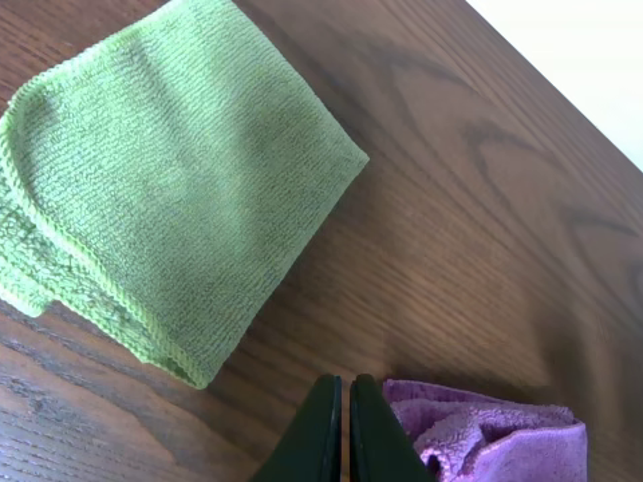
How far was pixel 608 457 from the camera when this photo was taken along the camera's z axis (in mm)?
319

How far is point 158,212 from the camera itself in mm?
169

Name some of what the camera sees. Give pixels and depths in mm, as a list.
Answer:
- folded lime-green cloth (139,189): 166 mm

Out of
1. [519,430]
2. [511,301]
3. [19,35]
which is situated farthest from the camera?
[511,301]

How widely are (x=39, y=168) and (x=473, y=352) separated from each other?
0.250m

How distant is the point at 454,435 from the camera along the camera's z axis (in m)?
0.195

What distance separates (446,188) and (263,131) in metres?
0.140

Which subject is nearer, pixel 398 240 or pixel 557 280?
pixel 398 240

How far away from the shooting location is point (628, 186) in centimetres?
38.1

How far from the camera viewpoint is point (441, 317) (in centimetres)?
26.9

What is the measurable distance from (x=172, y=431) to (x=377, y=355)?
4.42 inches

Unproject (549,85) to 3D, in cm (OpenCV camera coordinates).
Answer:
(19.0, -13.0, 35.1)

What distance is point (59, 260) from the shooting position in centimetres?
14.7

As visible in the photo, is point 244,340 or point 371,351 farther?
point 371,351

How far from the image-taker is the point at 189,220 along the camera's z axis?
0.177m

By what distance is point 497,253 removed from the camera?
29.8 cm

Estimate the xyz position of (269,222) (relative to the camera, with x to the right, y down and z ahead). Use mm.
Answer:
(-23, -8, 195)

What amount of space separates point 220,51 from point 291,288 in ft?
0.388
